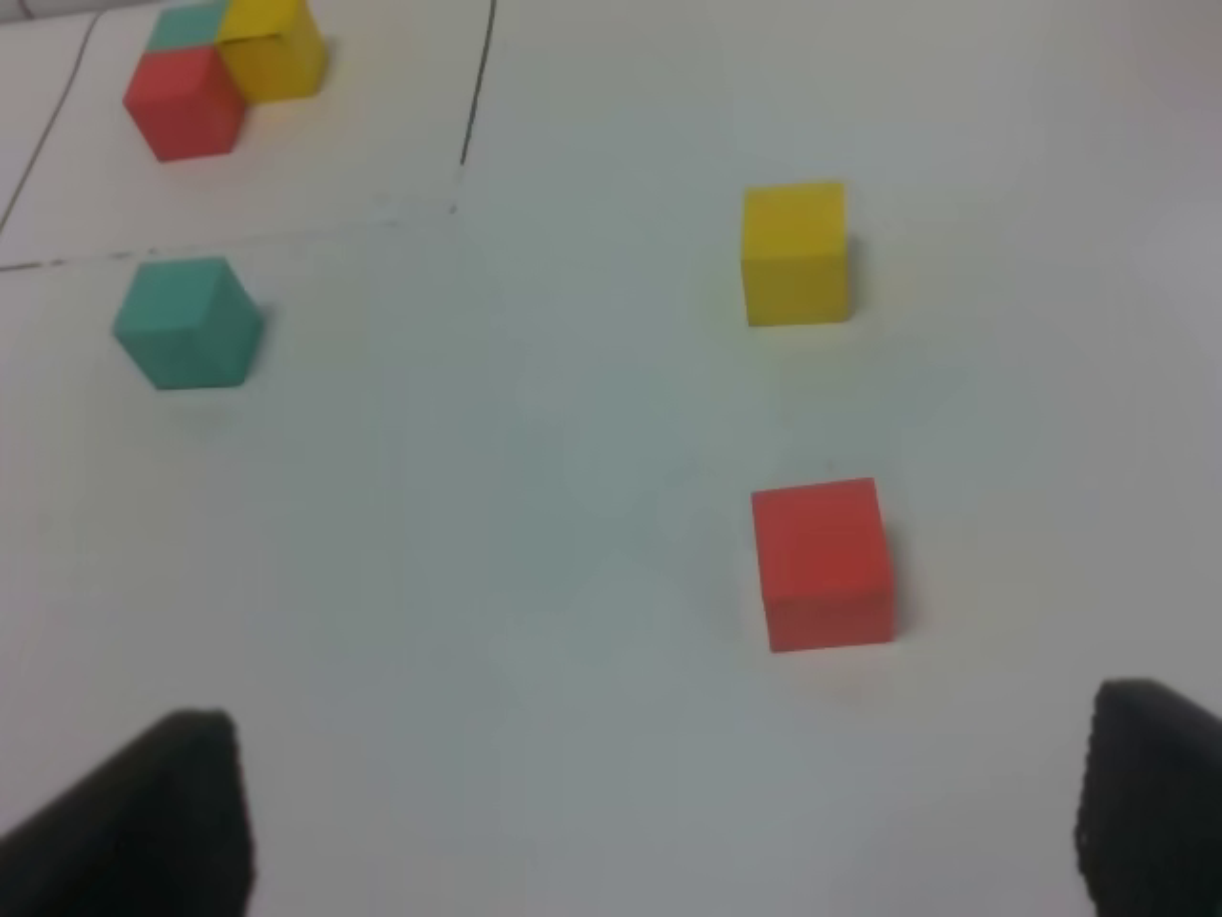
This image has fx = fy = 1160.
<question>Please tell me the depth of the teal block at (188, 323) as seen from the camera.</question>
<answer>48.3 cm</answer>
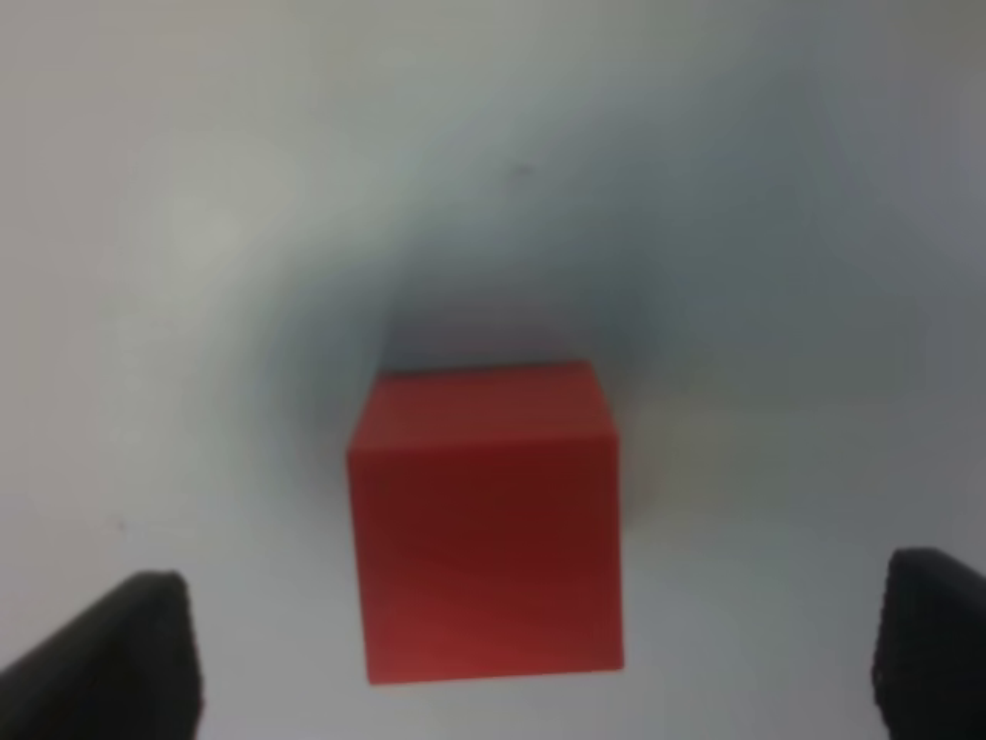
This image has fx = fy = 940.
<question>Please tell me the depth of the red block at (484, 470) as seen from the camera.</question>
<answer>13.5 cm</answer>
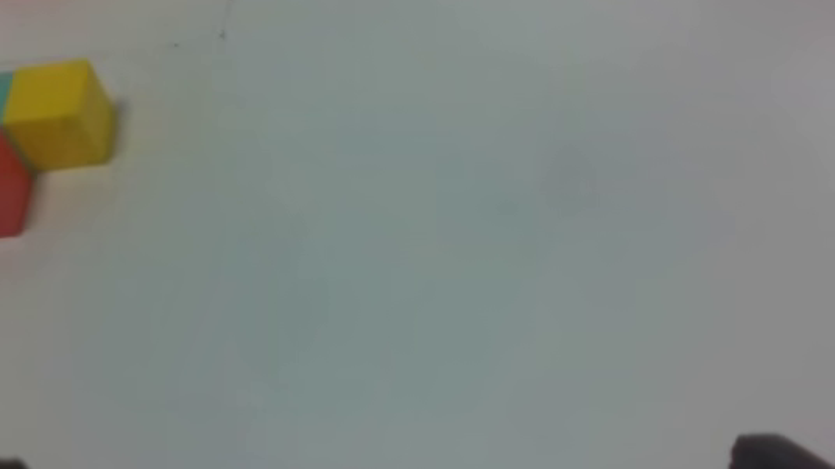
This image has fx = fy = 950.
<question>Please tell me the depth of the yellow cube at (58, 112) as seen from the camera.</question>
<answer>48.3 cm</answer>
